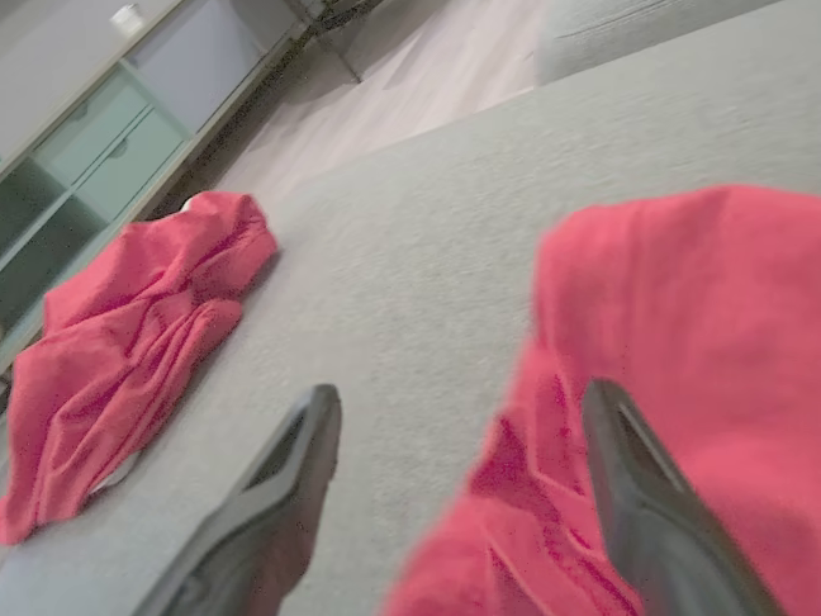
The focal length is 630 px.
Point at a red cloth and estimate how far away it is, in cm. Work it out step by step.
Location: (145, 311)
Edges: (43, 311), (171, 406)
Size in pixels = √((171 − 43)² + (406 − 311)²) = 159 px
Actual size ≈ 9.3 cm
Depth = focal length × actual size ÷ size in pixels = 630 × 9.3 ÷ 159 = 36.8 cm
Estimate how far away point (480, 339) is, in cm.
23.5
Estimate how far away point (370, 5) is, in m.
2.331
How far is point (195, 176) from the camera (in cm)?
249.6
